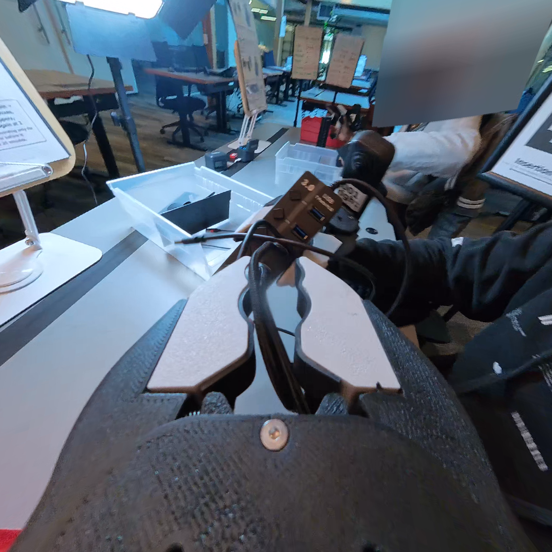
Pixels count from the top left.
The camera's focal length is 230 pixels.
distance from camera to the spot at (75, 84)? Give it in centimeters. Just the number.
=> 149.1
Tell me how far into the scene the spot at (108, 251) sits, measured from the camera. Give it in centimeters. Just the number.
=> 46.8
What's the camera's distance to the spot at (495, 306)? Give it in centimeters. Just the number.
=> 35.7
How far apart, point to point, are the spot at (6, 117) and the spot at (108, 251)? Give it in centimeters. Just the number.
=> 22.8
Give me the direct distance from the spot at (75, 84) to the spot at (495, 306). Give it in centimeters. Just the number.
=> 235.9
